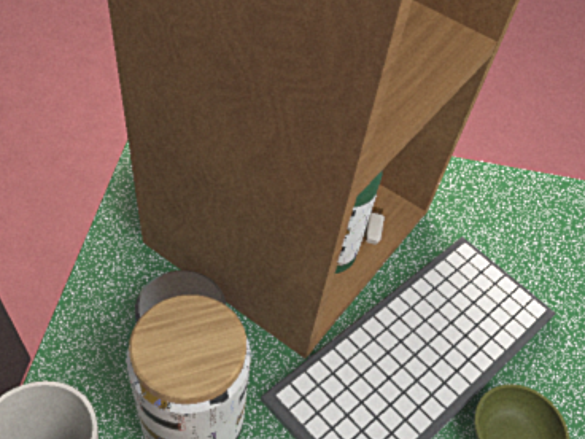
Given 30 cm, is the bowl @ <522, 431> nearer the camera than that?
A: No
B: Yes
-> A: No
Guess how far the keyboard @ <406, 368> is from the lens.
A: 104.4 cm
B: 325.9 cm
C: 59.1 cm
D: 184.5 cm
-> C: 59.1 cm
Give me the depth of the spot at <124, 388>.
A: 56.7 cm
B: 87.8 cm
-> A: 56.7 cm
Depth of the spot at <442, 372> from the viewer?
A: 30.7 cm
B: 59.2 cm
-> B: 59.2 cm
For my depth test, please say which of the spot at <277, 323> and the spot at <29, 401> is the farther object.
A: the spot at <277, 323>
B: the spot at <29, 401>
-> A: the spot at <277, 323>
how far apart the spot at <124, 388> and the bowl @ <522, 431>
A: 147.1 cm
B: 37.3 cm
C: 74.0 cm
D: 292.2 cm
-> B: 37.3 cm
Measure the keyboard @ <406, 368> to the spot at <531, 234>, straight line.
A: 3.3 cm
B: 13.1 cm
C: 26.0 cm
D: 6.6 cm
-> C: 26.0 cm
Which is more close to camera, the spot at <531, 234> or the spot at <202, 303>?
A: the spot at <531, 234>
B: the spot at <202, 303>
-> B: the spot at <202, 303>
